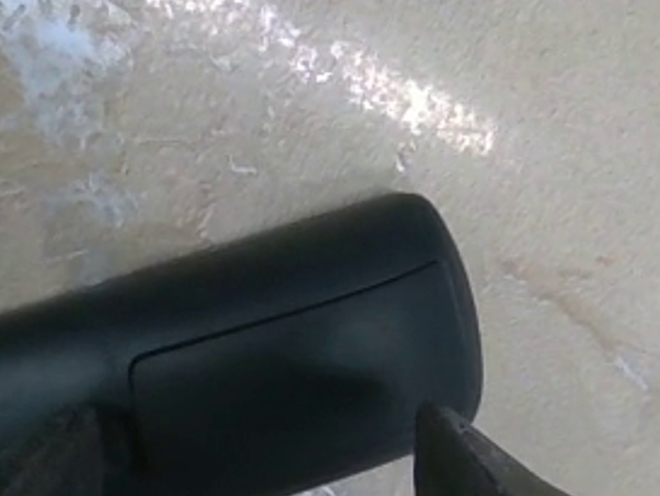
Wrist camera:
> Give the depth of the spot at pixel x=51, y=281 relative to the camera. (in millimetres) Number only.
164
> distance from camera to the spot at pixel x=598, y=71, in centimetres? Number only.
18.6
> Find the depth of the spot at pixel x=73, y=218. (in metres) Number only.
0.163
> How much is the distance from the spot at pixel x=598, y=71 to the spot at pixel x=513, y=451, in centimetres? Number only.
7.7
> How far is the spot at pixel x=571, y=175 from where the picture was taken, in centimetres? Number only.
18.8
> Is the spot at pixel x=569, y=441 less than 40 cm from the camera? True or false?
true
